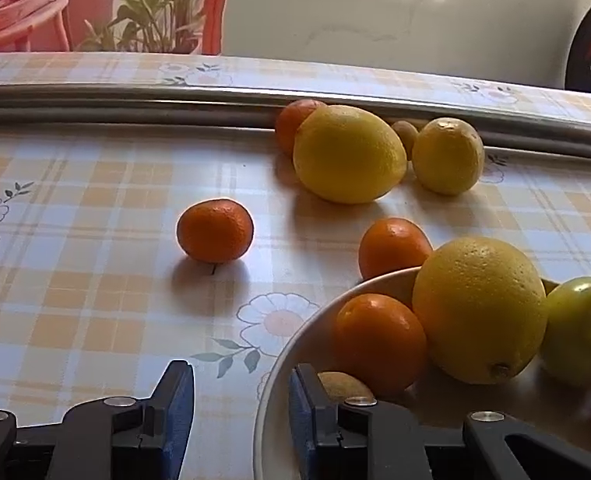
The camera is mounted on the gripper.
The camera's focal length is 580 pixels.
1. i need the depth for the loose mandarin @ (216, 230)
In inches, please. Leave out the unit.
10.3
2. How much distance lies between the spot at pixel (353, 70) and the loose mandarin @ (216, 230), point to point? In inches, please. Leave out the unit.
12.3
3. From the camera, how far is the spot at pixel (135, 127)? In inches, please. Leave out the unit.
14.9
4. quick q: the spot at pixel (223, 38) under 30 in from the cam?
No.
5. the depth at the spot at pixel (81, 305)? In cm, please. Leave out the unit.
24.7
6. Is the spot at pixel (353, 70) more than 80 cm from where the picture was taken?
No.
